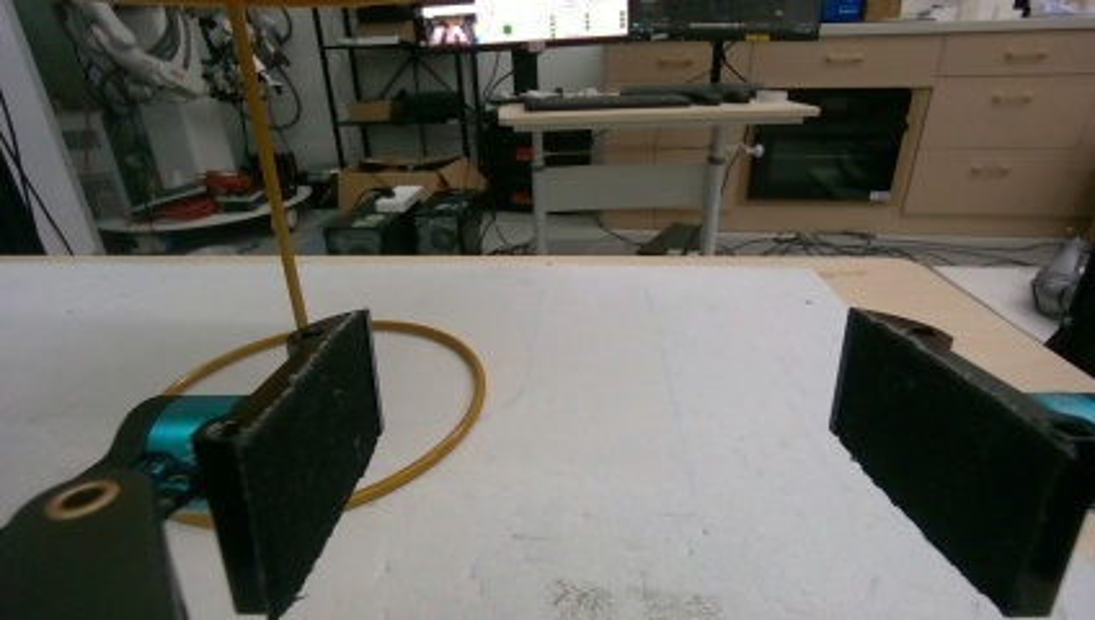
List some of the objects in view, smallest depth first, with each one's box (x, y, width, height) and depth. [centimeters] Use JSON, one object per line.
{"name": "white standing desk", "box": [0, 256, 1095, 364], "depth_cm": 24.1}
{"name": "black keyboard", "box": [524, 93, 168, 18], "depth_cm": 149.3}
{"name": "black keyboard", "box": [620, 83, 132, 20], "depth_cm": 162.2}
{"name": "white standing desk", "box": [498, 101, 321, 155], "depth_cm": 193.8}
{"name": "wooden drawer cabinet", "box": [940, 31, 155, 44], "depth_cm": 217.4}
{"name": "wooden drawer cabinet", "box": [752, 36, 191, 52], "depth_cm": 228.4}
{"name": "wooden drawer cabinet", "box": [922, 75, 173, 75], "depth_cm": 229.1}
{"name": "wooden drawer cabinet", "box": [604, 41, 145, 42], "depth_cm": 237.3}
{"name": "wooden drawer cabinet", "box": [904, 150, 188, 67], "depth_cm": 241.0}
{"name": "cardboard box", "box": [338, 158, 148, 56], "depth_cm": 251.6}
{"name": "cardboard box", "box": [356, 21, 62, 23], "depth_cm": 294.2}
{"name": "cardboard box", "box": [349, 101, 54, 20], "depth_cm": 296.5}
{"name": "black metal shelf", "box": [312, 8, 168, 160], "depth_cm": 309.8}

